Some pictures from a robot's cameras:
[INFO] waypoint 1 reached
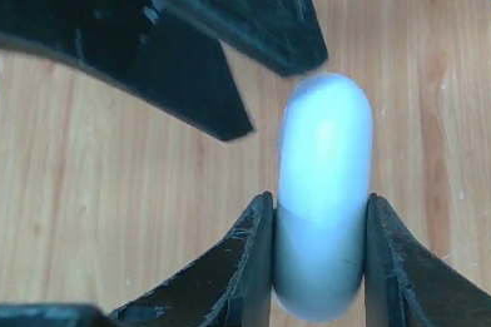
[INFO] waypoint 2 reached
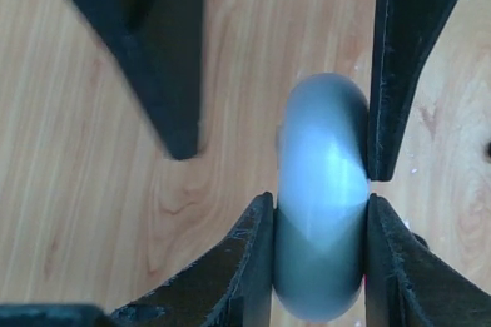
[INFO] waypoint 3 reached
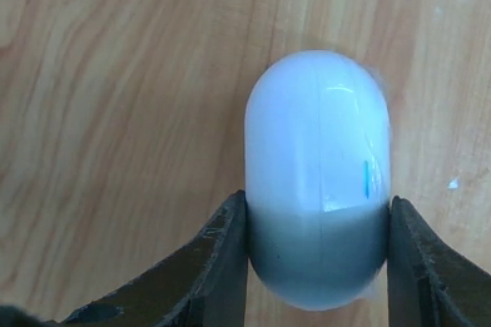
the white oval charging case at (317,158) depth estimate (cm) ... 12.8
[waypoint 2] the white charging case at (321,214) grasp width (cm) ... 2.3
